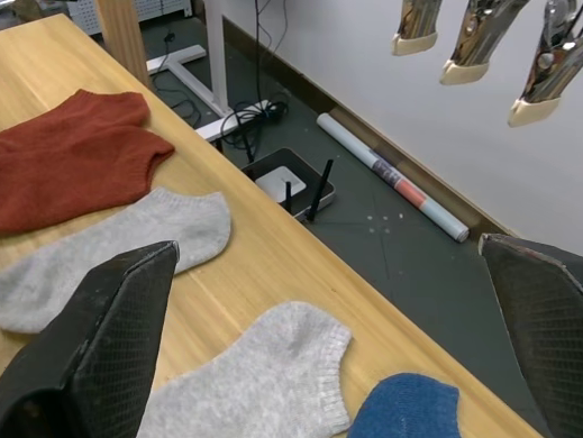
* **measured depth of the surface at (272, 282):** 35.9 centimeters
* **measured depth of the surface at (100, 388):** 6.5 centimeters
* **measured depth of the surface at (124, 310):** 7.3 centimeters
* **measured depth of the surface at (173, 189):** 41.8 centimeters
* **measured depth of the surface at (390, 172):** 126.5 centimeters
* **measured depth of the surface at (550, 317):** 7.6 centimeters
